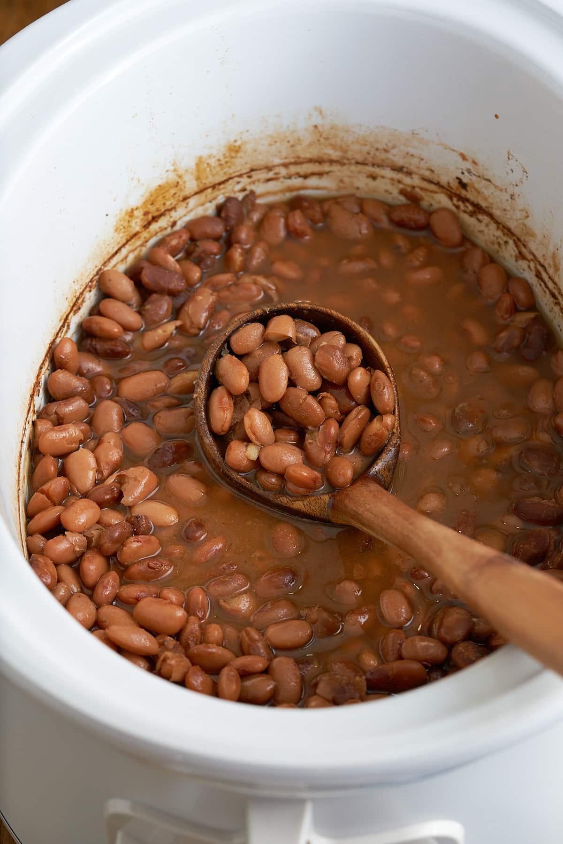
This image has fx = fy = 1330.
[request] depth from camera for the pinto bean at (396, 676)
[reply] 37.4 centimeters
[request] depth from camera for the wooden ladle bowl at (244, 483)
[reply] 41.0 centimeters
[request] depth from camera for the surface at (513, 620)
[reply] 31.6 centimeters
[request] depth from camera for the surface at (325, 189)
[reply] 48.8 centimeters
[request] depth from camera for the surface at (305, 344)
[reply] 42.4 centimeters
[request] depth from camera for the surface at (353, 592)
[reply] 39.7 centimeters
